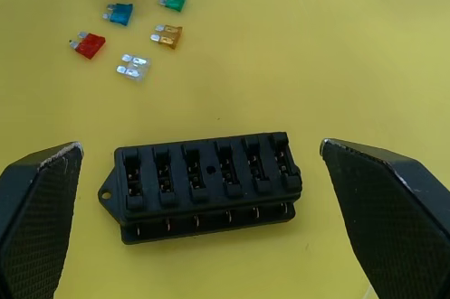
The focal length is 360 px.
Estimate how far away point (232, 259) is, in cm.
17.7
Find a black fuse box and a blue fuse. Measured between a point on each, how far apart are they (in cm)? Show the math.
Black fuse box: pixel (174, 190), depth ≈ 16.8 cm
Blue fuse: pixel (119, 12), depth ≈ 24.5 cm
Offset in the image plane ≈ 11.5 cm
Depth offset = 24.5 - 16.8 = 7.7 cm
Distance = √(offset in the image plane² + depth offset²) = √(11.5² + 7.7²) = 13.8 cm
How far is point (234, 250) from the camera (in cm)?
17.9
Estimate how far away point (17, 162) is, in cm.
7.8
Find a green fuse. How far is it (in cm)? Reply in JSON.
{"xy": [174, 0], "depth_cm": 25.5}
